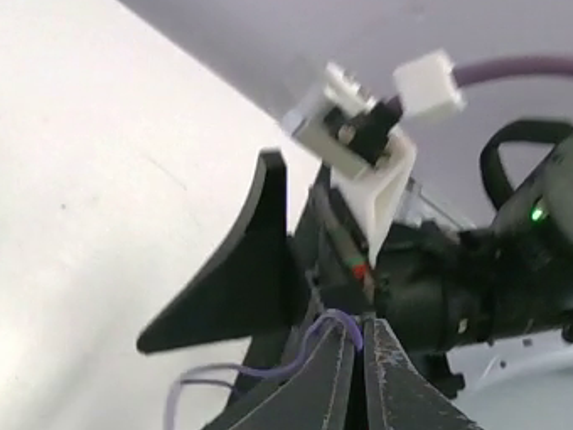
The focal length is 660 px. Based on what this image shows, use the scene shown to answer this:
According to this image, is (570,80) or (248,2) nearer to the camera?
(570,80)

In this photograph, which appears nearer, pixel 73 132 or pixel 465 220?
pixel 73 132

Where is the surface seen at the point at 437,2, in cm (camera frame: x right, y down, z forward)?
(14.3, -20.1, 63.1)

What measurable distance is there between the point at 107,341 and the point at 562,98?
487 millimetres

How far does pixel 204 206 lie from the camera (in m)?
0.603

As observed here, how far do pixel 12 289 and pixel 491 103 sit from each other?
48.7cm

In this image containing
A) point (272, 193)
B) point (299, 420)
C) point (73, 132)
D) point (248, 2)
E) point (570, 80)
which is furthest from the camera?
point (248, 2)

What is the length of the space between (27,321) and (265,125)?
317 millimetres

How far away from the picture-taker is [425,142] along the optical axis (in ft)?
2.497

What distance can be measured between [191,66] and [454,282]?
46.2cm

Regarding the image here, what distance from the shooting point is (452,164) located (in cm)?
77.0

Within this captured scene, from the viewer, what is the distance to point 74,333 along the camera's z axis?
1.599 feet

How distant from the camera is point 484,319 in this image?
0.289 metres

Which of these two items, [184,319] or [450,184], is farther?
[450,184]

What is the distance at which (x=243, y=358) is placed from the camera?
0.552m

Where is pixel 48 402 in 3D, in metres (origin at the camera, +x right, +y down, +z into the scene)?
(-0.159, 0.126, 0.456)

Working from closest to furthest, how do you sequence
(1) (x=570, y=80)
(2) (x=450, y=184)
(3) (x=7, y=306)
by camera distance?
(3) (x=7, y=306)
(1) (x=570, y=80)
(2) (x=450, y=184)

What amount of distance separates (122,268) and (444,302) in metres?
0.314

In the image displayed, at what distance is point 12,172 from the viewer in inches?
20.52

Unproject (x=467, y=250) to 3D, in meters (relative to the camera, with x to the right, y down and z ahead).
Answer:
(0.083, 0.016, 0.297)

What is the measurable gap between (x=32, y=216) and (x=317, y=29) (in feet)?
1.138

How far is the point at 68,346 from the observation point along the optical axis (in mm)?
481

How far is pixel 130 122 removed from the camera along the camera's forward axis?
1.990ft
